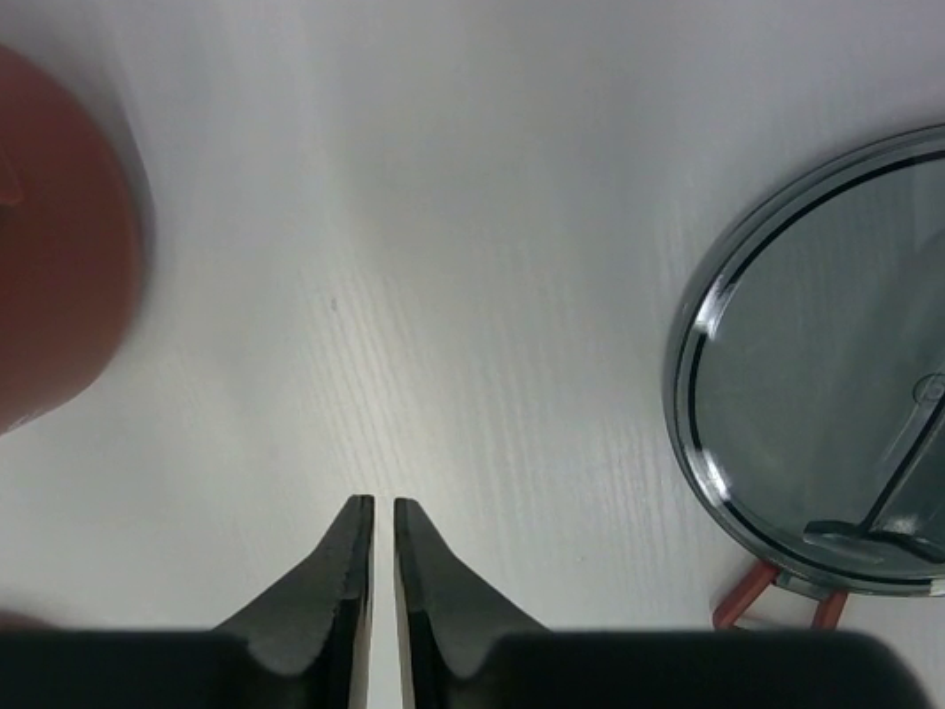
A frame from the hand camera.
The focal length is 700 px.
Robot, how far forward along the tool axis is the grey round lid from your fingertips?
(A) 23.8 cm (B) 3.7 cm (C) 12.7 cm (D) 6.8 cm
D
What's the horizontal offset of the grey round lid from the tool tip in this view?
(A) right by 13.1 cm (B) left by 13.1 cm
A
